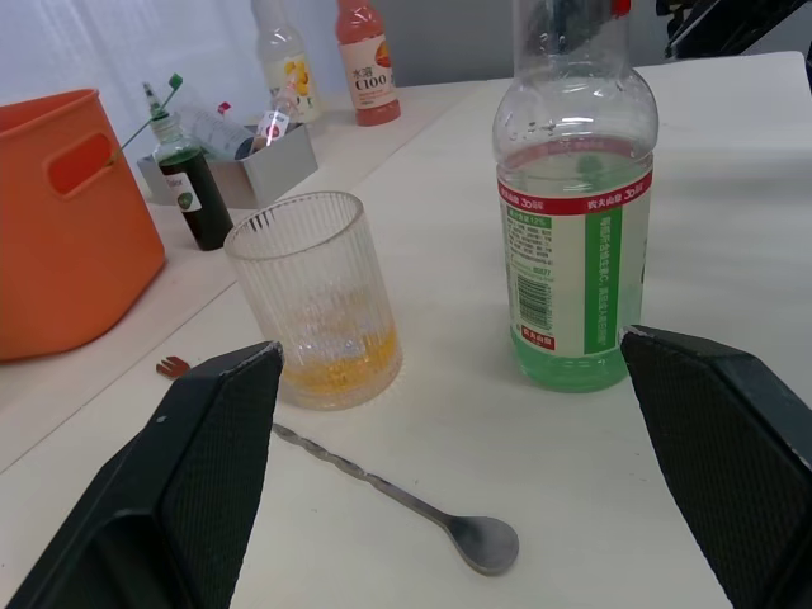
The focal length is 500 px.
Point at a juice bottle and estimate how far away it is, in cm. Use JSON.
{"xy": [577, 241], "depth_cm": 19.7}
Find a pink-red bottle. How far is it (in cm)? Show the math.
Position in the image: (364, 61)
Edge pixels: (344, 65), (389, 56)
Size in the image = sqrt((389 - 344)^2 + (65 - 56)^2) = 46 px
True size: about 5.9 cm
Distance = focal length * true size / size in the image = 500 * 5.9 / 46 = 64.1 cm
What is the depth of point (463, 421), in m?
0.239
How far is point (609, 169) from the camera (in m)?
0.184
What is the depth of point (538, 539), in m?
0.184
